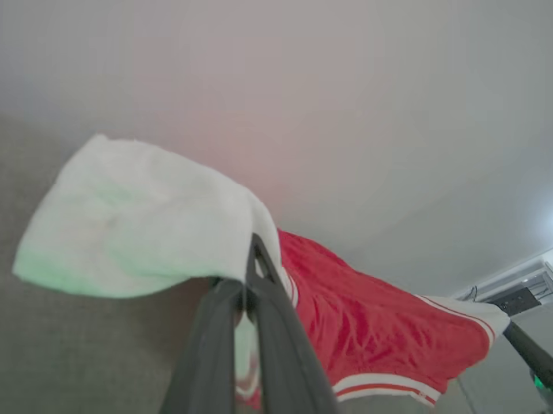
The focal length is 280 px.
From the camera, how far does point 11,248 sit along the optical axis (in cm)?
19.3

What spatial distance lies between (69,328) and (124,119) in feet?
0.70

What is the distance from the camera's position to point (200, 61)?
0.27 meters

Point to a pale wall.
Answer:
(337,85)

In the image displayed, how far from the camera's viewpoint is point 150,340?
0.23m

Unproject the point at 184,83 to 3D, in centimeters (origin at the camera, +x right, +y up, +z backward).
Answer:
(-9.5, 12.9, -28.3)

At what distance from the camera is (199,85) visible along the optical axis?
0.943 feet

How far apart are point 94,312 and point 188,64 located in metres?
0.24

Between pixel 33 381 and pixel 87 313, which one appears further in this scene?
pixel 87 313

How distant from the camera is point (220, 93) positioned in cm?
29.8

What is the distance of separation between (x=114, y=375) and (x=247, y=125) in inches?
10.60

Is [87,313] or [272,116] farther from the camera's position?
[272,116]

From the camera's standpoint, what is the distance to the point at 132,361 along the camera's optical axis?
0.674 ft

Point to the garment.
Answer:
(371,328)

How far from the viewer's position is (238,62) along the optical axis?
0.925 feet

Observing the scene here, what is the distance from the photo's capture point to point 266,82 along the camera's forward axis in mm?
303

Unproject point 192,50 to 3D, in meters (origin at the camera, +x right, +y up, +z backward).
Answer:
(-0.082, 0.153, -0.266)

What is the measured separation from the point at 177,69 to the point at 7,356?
0.27 metres

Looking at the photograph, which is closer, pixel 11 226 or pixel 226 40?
pixel 11 226
